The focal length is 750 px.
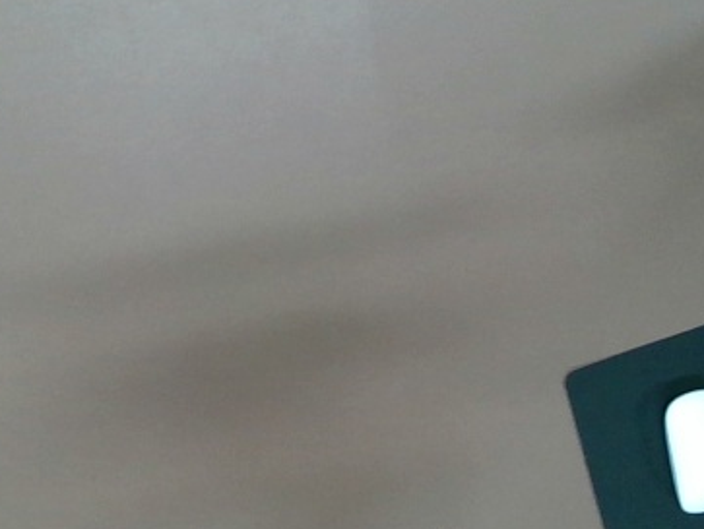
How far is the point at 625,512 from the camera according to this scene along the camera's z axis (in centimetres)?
67.6

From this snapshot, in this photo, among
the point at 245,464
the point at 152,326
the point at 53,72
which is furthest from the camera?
the point at 245,464

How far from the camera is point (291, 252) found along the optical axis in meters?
0.58

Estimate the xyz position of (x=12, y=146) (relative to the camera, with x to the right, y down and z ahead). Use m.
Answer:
(-0.253, -0.088, 0.534)

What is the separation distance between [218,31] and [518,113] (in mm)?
232

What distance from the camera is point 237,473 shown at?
621mm

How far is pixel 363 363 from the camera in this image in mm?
614

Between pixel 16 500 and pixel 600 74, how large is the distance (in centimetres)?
57.7

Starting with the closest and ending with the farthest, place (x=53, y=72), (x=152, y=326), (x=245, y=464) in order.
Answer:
(x=53, y=72)
(x=152, y=326)
(x=245, y=464)

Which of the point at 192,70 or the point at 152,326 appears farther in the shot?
the point at 152,326

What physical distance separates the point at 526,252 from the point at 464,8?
0.19 meters

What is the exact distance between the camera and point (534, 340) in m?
0.63

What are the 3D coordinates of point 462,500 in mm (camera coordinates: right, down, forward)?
(92, 202, 655)

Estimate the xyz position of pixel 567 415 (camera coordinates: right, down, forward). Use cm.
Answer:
(17.6, 12.6, 64.9)

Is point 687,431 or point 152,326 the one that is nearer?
point 152,326

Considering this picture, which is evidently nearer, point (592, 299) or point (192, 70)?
point (192, 70)

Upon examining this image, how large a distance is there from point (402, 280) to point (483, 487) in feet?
0.65

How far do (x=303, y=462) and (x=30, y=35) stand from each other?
1.304 ft

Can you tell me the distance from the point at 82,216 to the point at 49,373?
132 mm

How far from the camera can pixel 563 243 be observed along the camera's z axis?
0.61 metres

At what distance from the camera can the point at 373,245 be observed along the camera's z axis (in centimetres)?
59.2

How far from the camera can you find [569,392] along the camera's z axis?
0.64 metres

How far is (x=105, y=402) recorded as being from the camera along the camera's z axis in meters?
0.59
